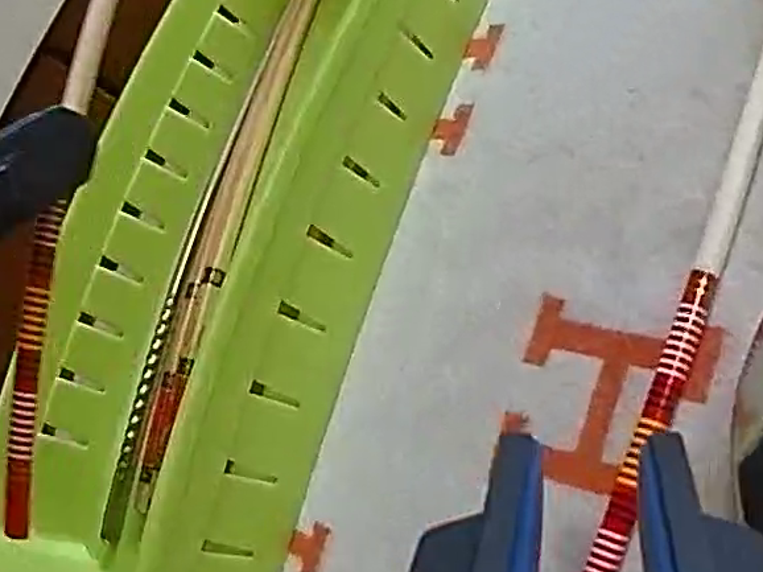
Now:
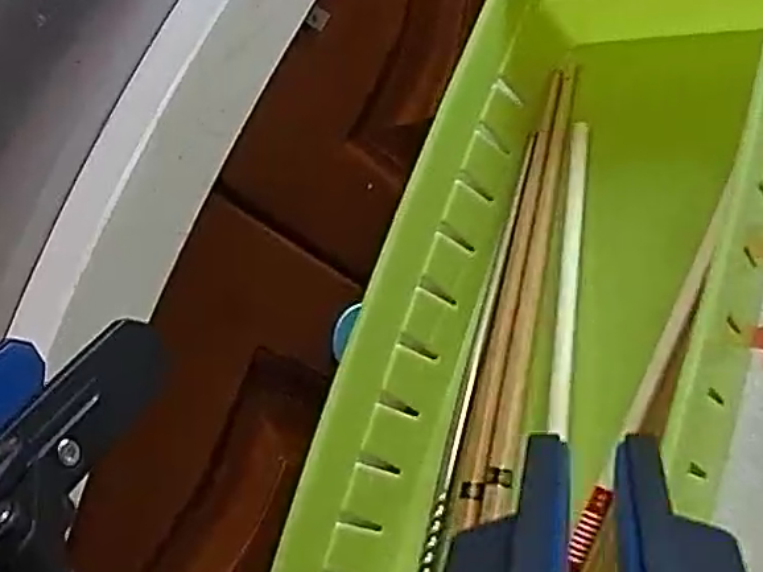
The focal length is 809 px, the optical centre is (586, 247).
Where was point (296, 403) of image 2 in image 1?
hidden
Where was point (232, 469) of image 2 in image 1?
hidden
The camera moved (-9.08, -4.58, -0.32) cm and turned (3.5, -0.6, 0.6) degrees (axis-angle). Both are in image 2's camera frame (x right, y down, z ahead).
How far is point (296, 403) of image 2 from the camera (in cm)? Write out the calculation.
In image 1: hidden, so can't triangulate
Depth ≈ 38.7 cm
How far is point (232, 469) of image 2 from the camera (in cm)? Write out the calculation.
In image 1: hidden, so can't triangulate
Depth ≈ 35.8 cm
